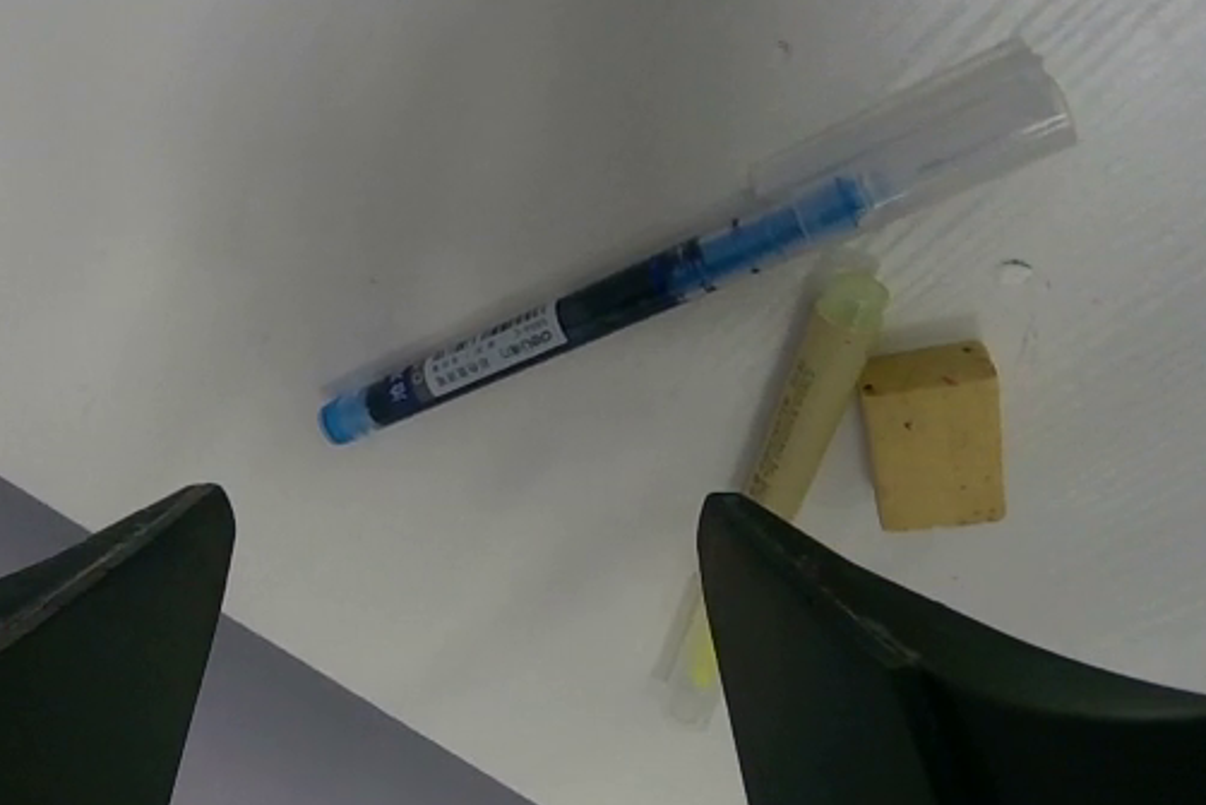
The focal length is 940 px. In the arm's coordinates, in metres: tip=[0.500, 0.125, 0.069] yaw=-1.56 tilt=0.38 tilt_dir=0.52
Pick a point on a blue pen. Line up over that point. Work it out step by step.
Blue pen: pixel (592, 306)
Spot straight below the gripper: (515, 373)
Gap right in the picture ≈ 0.014 m
Gap up in the picture ≈ 0.020 m
Picture right, in the arm's axes = (cos(yaw), sin(yaw)) = (cos(-1.56), sin(-1.56)) = (0.011, -1.000)
Picture up, in the arm's axes = (-sin(yaw), cos(yaw)) = (1.000, 0.011)
Move = gap right × picture right + gap up × picture up = 0.014 × (0.011, -1.000) + 0.020 × (1.000, 0.011) = (0.020, -0.014) m
Target = tip + move = (0.500, 0.125) + (0.020, -0.014) = (0.520, 0.111) m
Distance to move = √(0.020² + (-0.014)²) = 0.024 m
Lined up before moving (within 0.02 m)? 0.024 ≥ 0.02, so no
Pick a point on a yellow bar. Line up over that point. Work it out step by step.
Yellow bar: pixel (808, 414)
Spot straight below the gripper: (515, 373)
Gap right in the picture ≈ 0.055 m
Gap up in the picture ≈ 0.002 m
Picture right, in the arm's axes = (cos(yaw), sin(yaw)) = (cos(-1.56), sin(-1.56)) = (0.011, -1.000)
Picture up, in the arm's axes = (-sin(yaw), cos(yaw)) = (1.000, 0.011)
Move = gap right × picture right + gap up × picture up = 0.055 × (0.011, -1.000) + 0.002 × (1.000, 0.011) = (0.003, -0.055) m
Target = tip + move = (0.500, 0.125) + (0.003, -0.055) = (0.503, 0.070) m
Distance to move = √(0.003² + (-0.055)²) = 0.055 m
Lined up before moving (within 0.02 m)? 0.055 ≥ 0.02, so no
